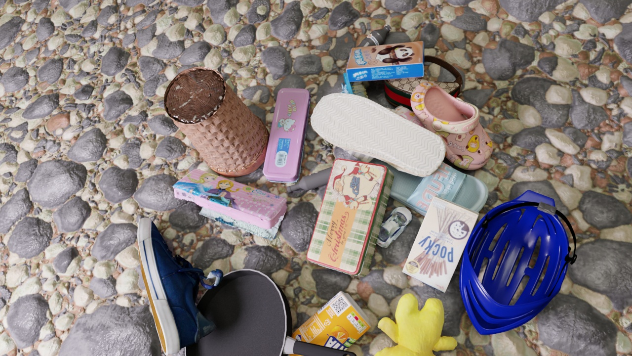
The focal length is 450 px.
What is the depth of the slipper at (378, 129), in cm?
85.2
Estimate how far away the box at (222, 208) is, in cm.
92.6
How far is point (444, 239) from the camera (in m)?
0.777
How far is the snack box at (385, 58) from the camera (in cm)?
92.1
